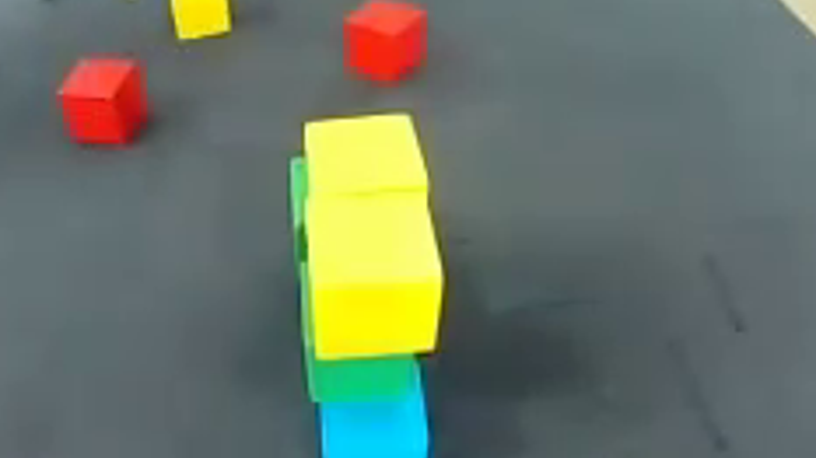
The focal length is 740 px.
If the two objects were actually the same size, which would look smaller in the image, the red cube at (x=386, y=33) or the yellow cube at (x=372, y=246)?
the red cube

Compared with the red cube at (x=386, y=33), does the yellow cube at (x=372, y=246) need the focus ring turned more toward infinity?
no

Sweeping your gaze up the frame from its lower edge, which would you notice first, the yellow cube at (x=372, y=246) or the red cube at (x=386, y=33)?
the yellow cube

